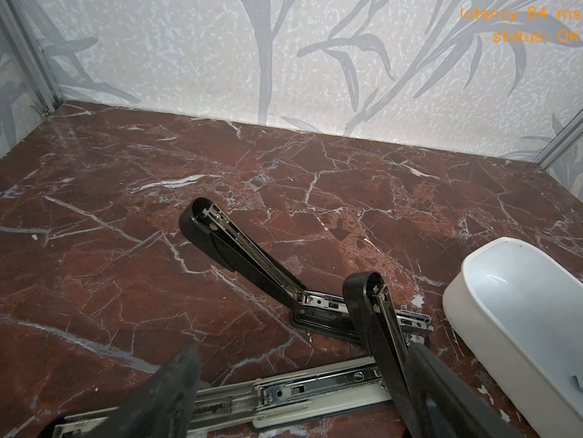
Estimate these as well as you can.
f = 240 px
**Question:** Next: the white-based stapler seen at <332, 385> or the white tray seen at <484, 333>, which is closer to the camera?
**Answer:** The white-based stapler, I think.

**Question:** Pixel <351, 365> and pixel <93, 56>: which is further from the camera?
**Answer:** Pixel <93, 56>, it's more distant.

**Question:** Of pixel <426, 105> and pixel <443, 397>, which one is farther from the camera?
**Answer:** Pixel <426, 105> is more distant.

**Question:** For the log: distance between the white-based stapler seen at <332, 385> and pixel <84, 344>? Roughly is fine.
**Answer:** Roughly 22 centimeters in a straight line.

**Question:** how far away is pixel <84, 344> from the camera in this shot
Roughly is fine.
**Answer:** Close to 23 centimeters.

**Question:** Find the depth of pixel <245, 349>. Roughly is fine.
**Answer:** 24 centimeters.

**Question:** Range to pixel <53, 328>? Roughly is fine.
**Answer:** 23 centimeters or so.

